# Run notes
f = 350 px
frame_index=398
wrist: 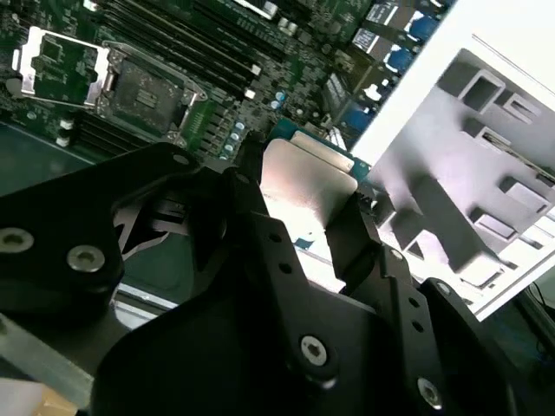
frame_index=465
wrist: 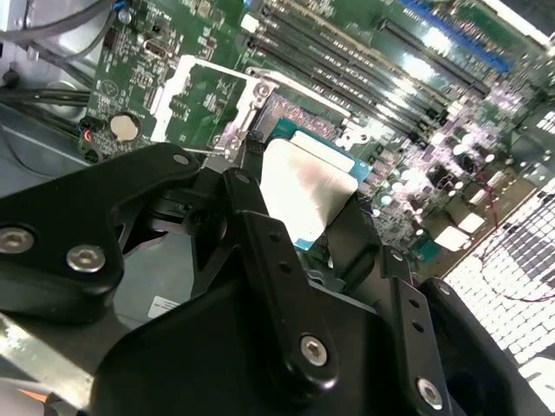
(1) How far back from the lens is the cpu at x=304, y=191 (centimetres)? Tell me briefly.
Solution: 14.7 cm.
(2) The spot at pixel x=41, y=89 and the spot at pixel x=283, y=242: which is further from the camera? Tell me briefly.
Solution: The spot at pixel x=41, y=89, by depth.
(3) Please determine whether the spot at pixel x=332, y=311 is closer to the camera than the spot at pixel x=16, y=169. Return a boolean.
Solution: true
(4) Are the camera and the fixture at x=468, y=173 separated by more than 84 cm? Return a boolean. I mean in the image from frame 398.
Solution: false
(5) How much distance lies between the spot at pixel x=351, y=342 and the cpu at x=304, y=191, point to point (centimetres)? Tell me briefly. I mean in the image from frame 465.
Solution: 8.0 cm or so.
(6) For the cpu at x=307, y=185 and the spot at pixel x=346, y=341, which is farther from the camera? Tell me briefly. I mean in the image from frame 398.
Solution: It would be the cpu at x=307, y=185.
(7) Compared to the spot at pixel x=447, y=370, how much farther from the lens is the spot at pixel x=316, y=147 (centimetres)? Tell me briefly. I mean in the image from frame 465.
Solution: Estimated 4.6 cm.
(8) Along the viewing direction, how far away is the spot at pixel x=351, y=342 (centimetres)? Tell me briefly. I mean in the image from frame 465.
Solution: Roughly 7.6 cm from the viewpoint.
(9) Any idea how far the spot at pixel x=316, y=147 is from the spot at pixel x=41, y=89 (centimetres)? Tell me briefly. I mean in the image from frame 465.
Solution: About 23.1 cm.
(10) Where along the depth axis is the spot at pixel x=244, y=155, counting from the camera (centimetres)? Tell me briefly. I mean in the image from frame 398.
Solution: It's about 12.8 cm away.
